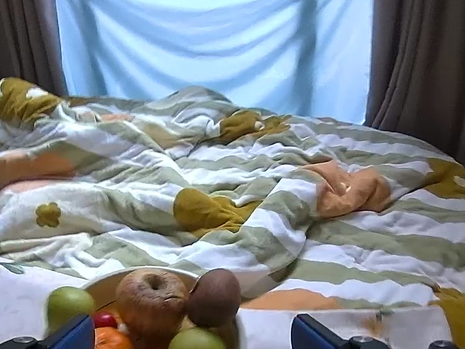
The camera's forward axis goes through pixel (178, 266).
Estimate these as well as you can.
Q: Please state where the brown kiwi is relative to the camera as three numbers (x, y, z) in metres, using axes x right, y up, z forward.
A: [0.022, -0.059, 0.325]
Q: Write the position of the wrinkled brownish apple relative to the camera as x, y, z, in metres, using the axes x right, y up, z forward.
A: [-0.033, -0.063, 0.329]
